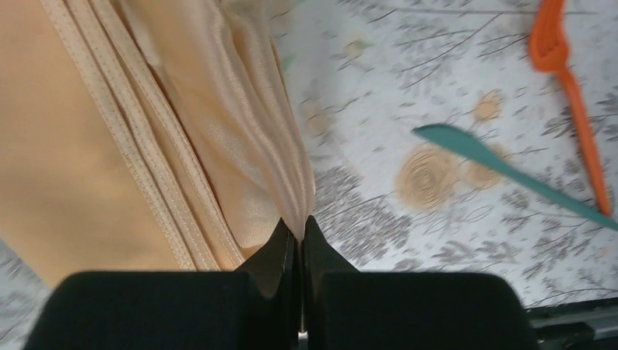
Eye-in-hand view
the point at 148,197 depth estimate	6.8 inches
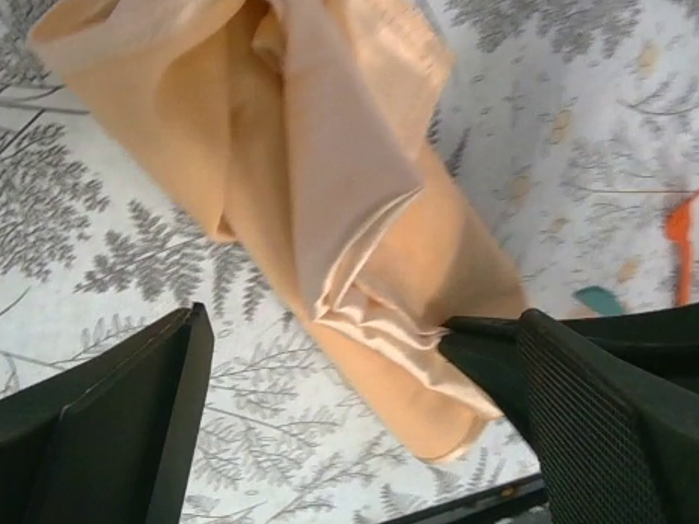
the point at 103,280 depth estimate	8.2 inches
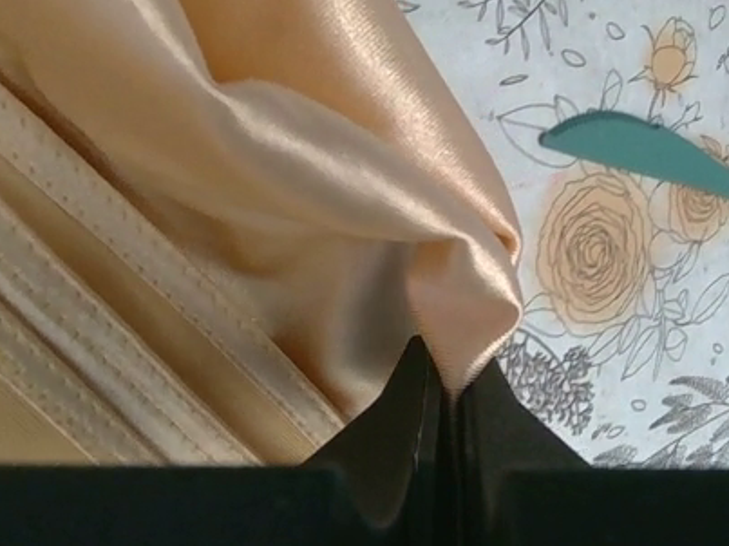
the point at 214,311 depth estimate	5.5 inches
